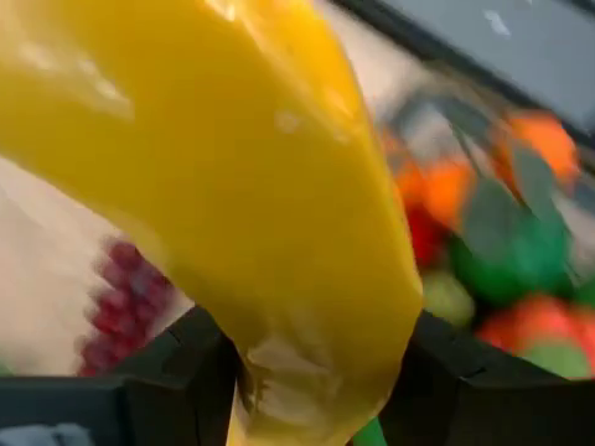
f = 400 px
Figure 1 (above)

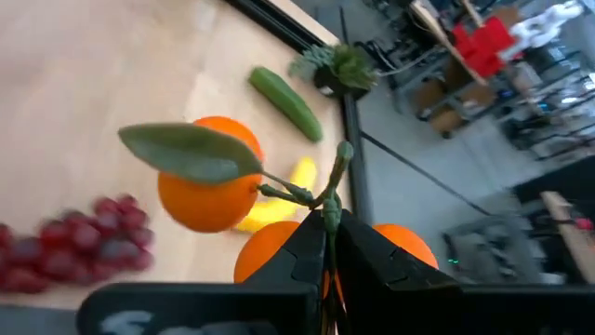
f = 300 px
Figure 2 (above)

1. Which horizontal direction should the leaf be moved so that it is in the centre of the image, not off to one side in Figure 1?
left
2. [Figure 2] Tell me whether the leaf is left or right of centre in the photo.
left
